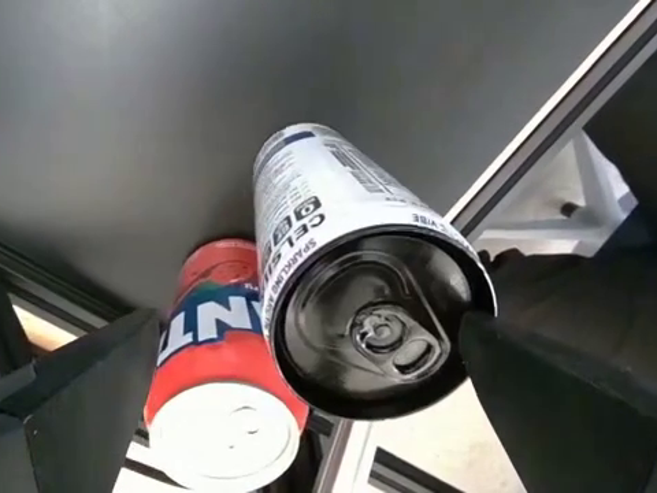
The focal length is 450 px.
fingertips to the white-and-grey soda can located at (374, 301): 17 millimetres
jaw tip to the red soda can located at (225, 399) distance: 62 millimetres
